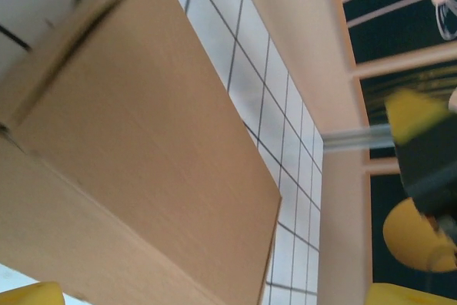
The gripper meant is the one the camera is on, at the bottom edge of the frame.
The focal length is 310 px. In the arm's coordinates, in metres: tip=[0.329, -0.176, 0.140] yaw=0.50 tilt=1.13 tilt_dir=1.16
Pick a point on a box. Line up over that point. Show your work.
Box: at (119, 182)
Spot straight below the gripper: (26, 269)
Gap right in the picture: about 0.031 m
Gap up in the picture: about 0.046 m
Picture right, in the arm's axes = (cos(yaw), sin(yaw)) = (cos(0.50), sin(0.50)) = (0.878, 0.479)
Picture up, in the arm's axes = (-sin(yaw), cos(yaw)) = (-0.479, 0.878)
Move = gap right * picture right + gap up * picture up = 0.031 * (0.878, 0.479) + 0.046 * (-0.479, 0.878) = (0.005, 0.055) m
Target = tip + move = (0.329, -0.176) + (0.005, 0.055) = (0.334, -0.121) m
Distance to move = sqrt(0.005^2 + 0.055^2) = 0.055 m
Lined up to begin with (within 0.02 m)? 0.055 >= 0.02, so no
